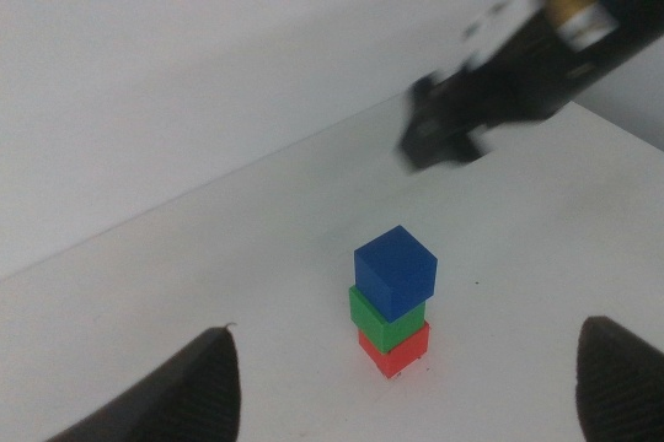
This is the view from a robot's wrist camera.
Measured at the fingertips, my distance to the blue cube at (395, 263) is 341 mm.
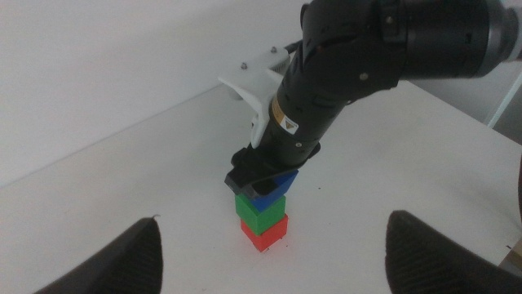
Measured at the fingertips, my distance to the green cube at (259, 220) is 377 mm.
